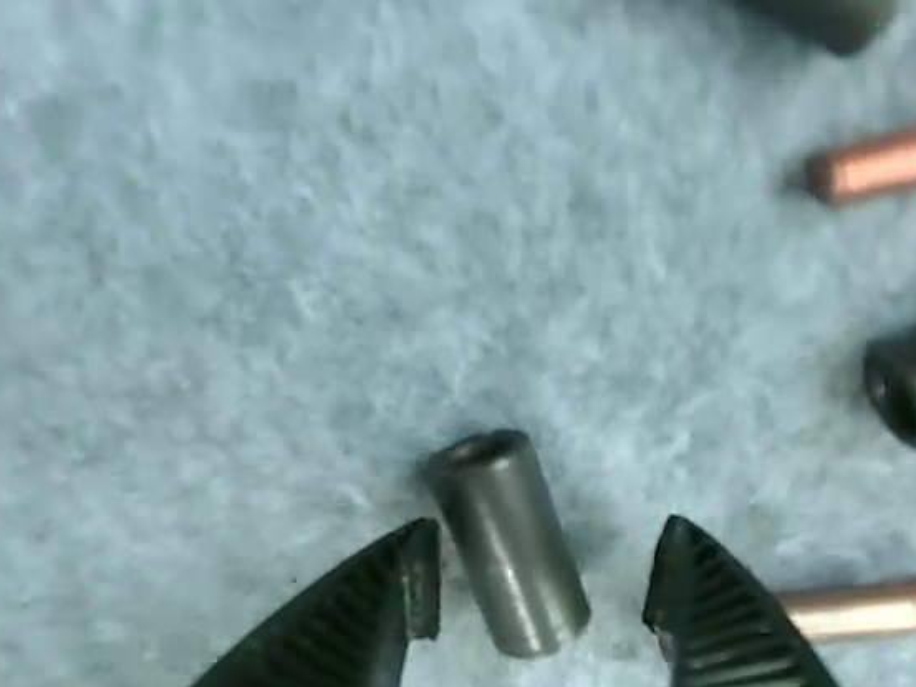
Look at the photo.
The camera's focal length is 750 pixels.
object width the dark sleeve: 1.7 cm
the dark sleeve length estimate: 3.7 cm
